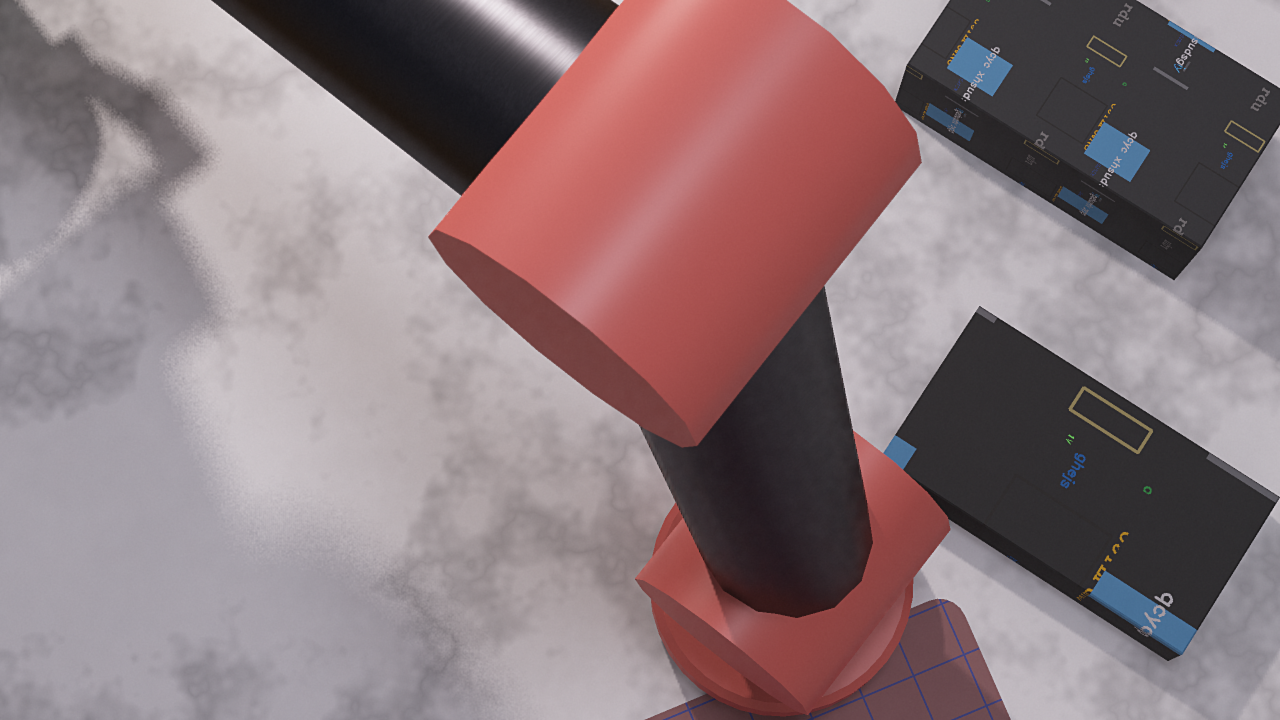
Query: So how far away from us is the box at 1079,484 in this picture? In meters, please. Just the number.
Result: 1.26
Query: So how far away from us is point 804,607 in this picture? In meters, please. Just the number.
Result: 1.10
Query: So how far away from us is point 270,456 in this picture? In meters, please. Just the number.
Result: 1.30
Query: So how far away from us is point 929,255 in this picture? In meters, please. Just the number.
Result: 1.32
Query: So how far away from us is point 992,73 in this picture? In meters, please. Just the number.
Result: 1.27
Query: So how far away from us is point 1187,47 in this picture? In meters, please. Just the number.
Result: 1.27
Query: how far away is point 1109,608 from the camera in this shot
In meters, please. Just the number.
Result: 1.25
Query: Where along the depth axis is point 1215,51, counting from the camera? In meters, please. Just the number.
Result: 1.27
